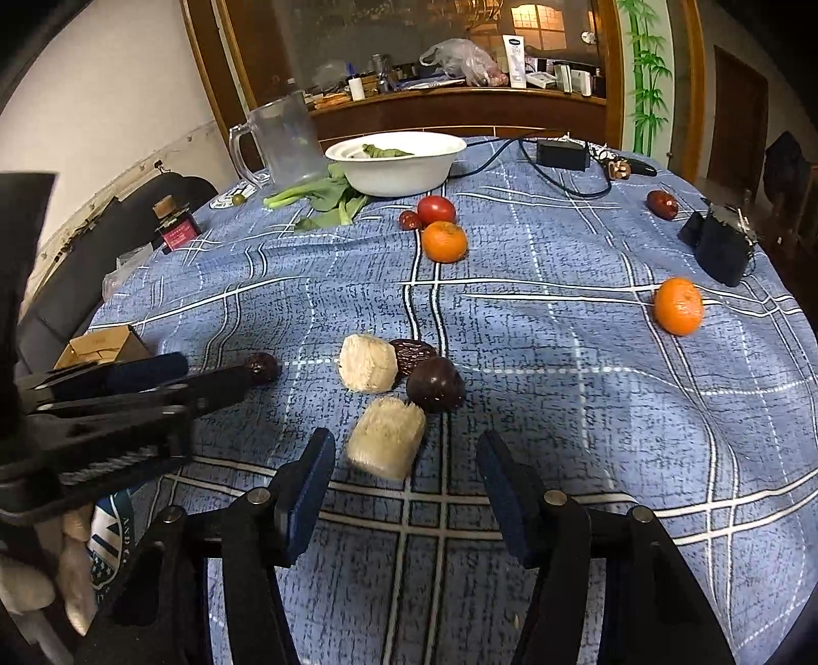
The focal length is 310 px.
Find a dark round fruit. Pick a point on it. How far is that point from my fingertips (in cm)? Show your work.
Where the fingertips would meet: pixel (406, 439), depth ~ 12.9 cm
Dark round fruit: pixel (435, 384), depth ~ 13.3 cm
Forward = object depth - fingertip depth = 13.3 - 12.9 = 0.4 cm
Right of the fingertips ~ 1.2 cm
Down from the fingertips ~ -2.3 cm
Total distance = sqrt(forward**2 + right**2 + down**2) = sqrt(0.4**2 + 1.2**2 + (-2.3)**2) = 2.6 cm
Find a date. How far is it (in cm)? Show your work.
Location: (413, 353)
Edges: (396, 359), (433, 347)
Span in the image = sqrt((433 - 396)**2 + (359 - 347)**2) = 39 px
Real span ~ 1.9 cm
Distance = focal length * real span / span in the image = 310 * 1.9 / 39 = 15.1 cm
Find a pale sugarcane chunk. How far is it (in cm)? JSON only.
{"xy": [386, 444], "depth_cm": 11.5}
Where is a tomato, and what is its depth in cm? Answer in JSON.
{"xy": [436, 209], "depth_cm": 23.4}
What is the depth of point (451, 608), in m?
0.088
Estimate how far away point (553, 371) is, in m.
0.139
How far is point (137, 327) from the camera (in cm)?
25.3
